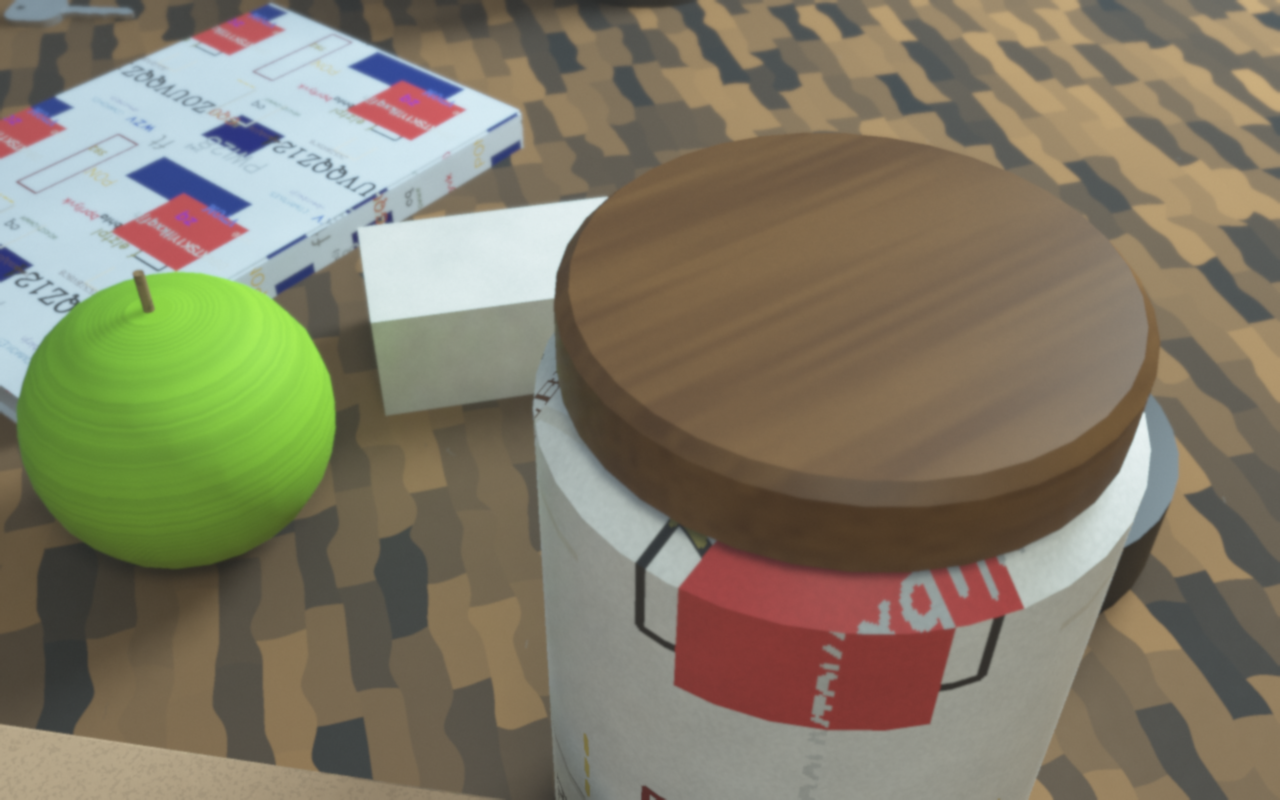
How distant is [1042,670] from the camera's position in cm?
17.3

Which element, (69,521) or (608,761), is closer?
(608,761)

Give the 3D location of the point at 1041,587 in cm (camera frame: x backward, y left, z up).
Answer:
(-15.9, -4.8, -2.3)

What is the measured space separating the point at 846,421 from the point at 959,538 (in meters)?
0.018

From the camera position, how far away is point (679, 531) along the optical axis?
16.1 centimetres

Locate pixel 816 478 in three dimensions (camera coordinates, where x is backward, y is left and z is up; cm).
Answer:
(-14.6, -2.0, -0.9)

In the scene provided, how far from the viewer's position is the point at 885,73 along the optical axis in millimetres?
514

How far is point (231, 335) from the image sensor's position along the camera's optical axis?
0.292 metres

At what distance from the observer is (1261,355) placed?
38.8 cm

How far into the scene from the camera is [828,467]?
14.7 cm

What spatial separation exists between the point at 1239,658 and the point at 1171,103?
0.872 feet

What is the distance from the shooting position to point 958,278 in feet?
0.570

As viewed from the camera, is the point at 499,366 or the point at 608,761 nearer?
the point at 608,761

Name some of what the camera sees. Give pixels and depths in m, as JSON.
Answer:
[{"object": "key", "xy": [56, 13], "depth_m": 0.537}]

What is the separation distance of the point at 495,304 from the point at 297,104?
0.526ft

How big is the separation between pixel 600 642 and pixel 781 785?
3.1 cm

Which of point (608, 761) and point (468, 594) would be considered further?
point (468, 594)

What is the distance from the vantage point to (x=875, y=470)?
0.147 metres
